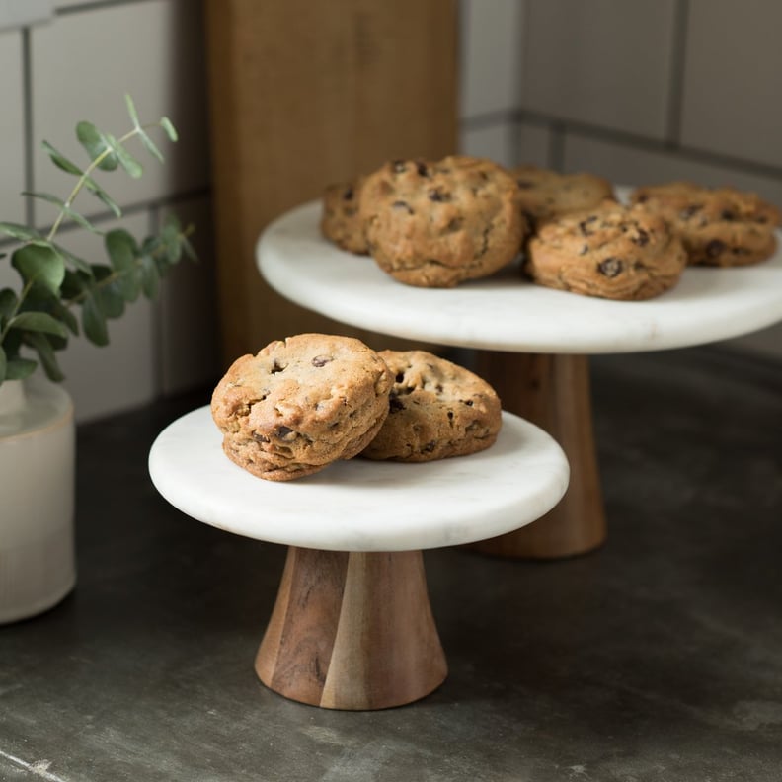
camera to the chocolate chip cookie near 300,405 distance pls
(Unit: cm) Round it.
The chocolate chip cookie near 300,405 sits about 104 cm away.
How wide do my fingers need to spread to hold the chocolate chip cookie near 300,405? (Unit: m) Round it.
Best guess: 0.08 m.
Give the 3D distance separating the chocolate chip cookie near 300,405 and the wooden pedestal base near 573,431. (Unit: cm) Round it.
Around 30 cm.
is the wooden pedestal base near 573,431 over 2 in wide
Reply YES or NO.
YES
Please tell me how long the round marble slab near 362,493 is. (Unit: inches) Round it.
My estimate is 8 in.
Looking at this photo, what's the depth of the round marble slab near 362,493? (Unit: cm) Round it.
Around 105 cm.
